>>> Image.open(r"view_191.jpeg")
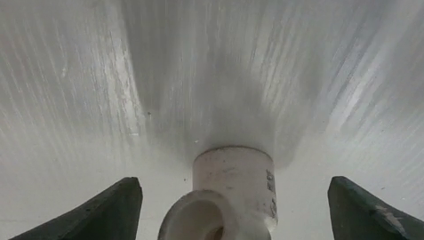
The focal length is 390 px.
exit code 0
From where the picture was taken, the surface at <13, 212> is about 23 cm away.
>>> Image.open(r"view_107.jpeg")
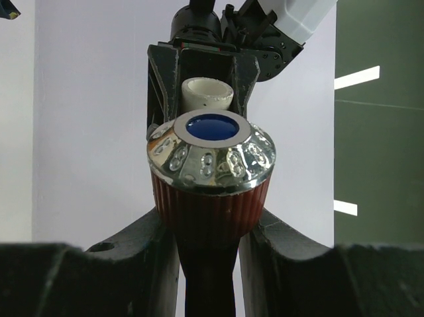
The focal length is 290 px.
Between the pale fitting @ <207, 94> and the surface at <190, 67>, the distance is 5 cm.
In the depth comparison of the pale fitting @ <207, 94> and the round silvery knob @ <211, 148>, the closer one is the round silvery knob.
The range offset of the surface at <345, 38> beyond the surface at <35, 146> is 52 cm.
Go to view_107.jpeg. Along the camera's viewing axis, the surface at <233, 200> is 8 cm out.
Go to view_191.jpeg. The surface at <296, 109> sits 14 cm from the camera.
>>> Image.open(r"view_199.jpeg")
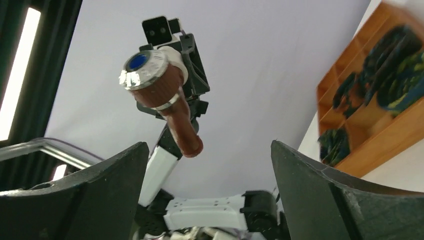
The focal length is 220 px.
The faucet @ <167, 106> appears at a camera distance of 16 cm.
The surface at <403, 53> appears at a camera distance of 31 cm.
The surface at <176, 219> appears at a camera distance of 50 cm.
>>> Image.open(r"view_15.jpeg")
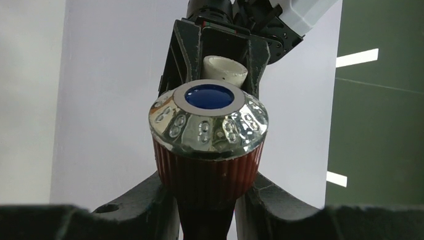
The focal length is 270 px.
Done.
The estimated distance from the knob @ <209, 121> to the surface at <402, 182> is 166 cm.
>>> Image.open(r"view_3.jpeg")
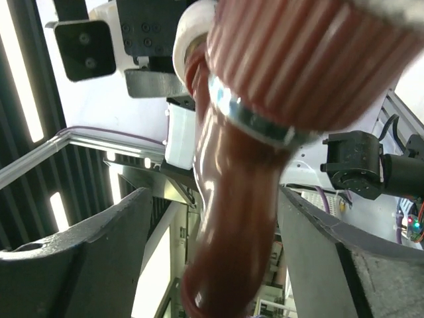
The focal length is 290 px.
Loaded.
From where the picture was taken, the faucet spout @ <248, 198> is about 6 cm away.
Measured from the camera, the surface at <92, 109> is 91 cm away.
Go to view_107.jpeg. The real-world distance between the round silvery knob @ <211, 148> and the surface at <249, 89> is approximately 14 cm.
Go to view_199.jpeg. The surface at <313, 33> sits 71 cm from the camera.
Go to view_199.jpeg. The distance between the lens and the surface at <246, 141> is 79 cm.
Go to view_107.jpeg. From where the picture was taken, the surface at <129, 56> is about 78 cm away.
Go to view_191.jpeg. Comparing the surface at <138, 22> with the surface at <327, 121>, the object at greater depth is the surface at <327, 121>.
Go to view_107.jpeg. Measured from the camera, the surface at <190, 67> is 23 cm away.
